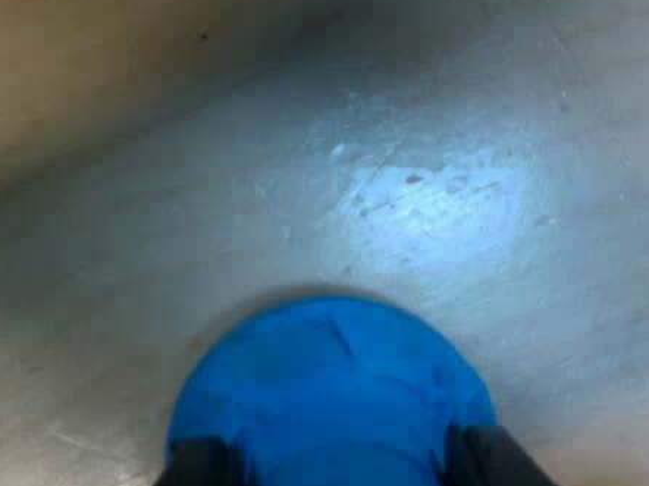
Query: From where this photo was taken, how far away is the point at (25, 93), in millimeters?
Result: The distance from the camera to the point at (25, 93) is 130 millimeters.
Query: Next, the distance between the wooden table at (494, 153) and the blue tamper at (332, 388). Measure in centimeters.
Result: The blue tamper at (332, 388) lies at a distance from the wooden table at (494, 153) of about 4.8 centimeters.
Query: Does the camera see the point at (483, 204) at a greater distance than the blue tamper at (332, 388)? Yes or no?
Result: yes
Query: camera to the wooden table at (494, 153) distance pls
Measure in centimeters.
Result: From the lens, the wooden table at (494, 153) is about 13.8 centimeters away.
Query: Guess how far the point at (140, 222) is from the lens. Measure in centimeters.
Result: The point at (140, 222) has a depth from the camera of 13.4 centimeters.
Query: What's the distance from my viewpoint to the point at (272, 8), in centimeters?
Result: The depth of the point at (272, 8) is 13.2 centimeters.
